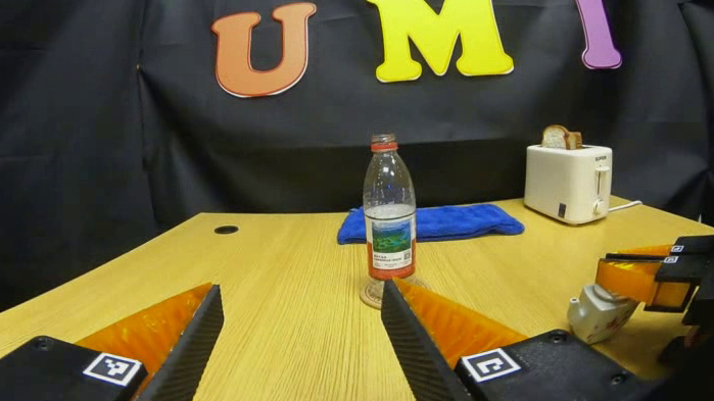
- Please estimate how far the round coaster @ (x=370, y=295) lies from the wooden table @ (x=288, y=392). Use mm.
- 169 millimeters.
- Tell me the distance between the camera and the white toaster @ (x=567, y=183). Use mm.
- 487 millimeters.
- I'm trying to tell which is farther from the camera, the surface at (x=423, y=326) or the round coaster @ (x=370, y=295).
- The round coaster @ (x=370, y=295).
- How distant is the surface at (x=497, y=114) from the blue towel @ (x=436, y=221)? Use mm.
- 309 millimeters.
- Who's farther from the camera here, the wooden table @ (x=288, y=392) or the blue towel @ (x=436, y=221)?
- The blue towel.
